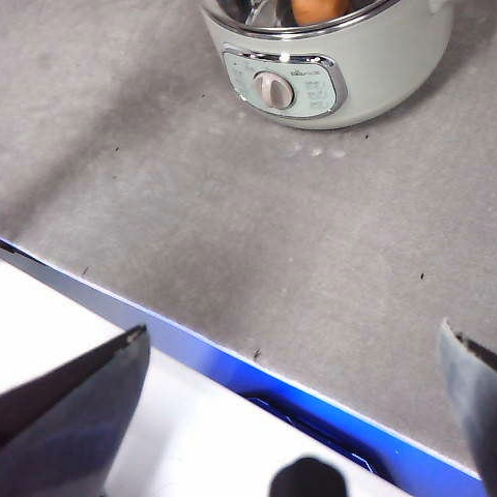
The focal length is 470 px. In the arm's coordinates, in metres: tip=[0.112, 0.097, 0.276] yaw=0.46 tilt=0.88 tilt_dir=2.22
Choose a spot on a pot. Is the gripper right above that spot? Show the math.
Pot: pixel (376, 61)
Going straight down, the gripper lands at: (373, 436)
Gap right in the picture: about 0.028 m
Gap up in the picture: about 0.290 m
Picture right, in the arm's axes = (cos(yaw), sin(yaw)) = (cos(0.46), sin(0.46)) = (0.896, 0.444)
Picture up, in the arm's axes = (-sin(yaw), cos(yaw)) = (-0.444, 0.896)
Move = gap right * picture right + gap up * picture up = 0.028 * (0.896, 0.444) + 0.290 * (-0.444, 0.896) = (-0.104, 0.272) m
Goal = tip + move = (0.112, 0.097) + (-0.104, 0.272) = (0.008, 0.369) m
Length of the move = sqrt((-0.104)^2 + 0.272^2) = 0.291 m
Lined up (within 0.02 m)? 0.291 >= 0.02, so no
